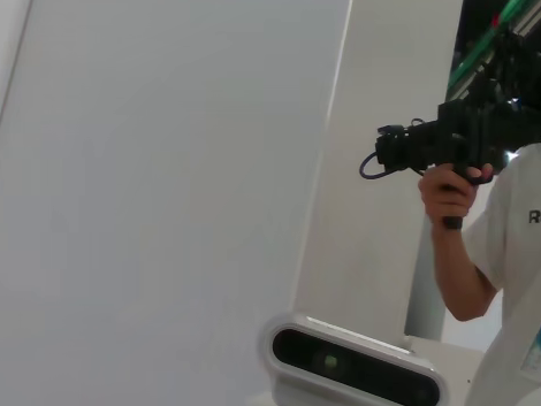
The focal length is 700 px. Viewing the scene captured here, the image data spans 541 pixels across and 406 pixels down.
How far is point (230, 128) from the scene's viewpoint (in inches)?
33.70

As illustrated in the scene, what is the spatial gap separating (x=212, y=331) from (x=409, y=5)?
1.37m

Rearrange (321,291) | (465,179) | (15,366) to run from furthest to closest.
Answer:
1. (321,291)
2. (465,179)
3. (15,366)

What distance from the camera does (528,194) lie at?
3.597 ft

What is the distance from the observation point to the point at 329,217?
1.84 metres

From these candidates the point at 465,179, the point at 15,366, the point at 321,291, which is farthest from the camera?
the point at 321,291

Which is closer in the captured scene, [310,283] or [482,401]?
[482,401]

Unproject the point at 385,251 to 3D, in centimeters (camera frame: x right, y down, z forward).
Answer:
(29.6, 12.5, 182.1)

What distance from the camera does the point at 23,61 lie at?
0.85 metres

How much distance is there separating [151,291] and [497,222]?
60.6 centimetres

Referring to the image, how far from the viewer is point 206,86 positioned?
86.1cm

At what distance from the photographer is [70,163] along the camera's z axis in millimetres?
840

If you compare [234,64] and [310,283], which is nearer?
[234,64]

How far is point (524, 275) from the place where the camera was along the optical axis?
1075mm

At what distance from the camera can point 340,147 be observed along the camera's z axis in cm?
186.4

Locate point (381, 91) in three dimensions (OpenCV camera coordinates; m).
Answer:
(0.296, -0.298, 1.885)

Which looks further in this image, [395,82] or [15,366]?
[395,82]

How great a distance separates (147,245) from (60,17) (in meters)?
0.30

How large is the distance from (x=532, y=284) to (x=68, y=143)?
0.69m

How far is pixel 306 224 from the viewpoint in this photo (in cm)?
84.8

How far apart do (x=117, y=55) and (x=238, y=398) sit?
43.8cm

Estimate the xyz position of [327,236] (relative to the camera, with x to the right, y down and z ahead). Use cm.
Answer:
(14.8, 8.7, 182.8)

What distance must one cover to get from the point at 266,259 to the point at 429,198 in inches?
11.55
